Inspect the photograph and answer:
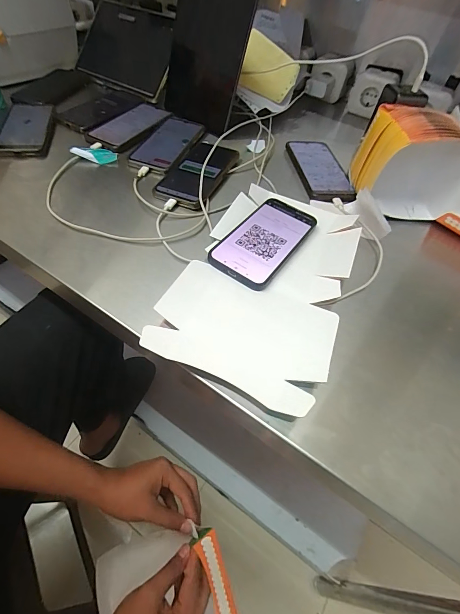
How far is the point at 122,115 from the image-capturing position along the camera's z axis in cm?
57.1

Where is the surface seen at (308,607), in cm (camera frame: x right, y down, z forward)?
(18.8, 73.8, 86.1)

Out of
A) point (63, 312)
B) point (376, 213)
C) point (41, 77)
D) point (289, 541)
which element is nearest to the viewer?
point (376, 213)

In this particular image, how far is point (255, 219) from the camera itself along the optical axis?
43.3 centimetres

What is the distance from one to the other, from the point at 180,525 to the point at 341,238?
434mm

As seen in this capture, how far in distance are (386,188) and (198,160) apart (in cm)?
31.2

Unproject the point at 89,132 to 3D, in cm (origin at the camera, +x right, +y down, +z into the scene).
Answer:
(-24.9, -30.9, 53.5)

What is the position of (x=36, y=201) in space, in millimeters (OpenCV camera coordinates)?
(-274, -150, 428)

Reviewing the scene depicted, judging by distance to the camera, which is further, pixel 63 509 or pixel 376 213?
pixel 63 509

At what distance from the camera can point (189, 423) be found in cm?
87.1

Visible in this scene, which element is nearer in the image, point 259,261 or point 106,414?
point 259,261

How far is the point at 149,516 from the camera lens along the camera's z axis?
1.412 feet

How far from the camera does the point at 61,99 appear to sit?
0.596 metres

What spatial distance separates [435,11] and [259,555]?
4.383 ft

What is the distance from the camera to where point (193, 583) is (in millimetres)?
399

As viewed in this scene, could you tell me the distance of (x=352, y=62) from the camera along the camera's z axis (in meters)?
0.725

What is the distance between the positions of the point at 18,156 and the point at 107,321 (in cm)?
36.5

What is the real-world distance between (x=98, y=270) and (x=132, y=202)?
0.447 ft

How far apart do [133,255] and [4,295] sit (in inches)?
38.13

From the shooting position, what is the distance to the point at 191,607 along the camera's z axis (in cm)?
38.2

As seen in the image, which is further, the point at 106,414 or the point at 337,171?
the point at 106,414

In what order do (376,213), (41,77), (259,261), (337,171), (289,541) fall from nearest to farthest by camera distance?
(259,261)
(376,213)
(337,171)
(41,77)
(289,541)

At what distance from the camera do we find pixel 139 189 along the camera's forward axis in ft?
1.556
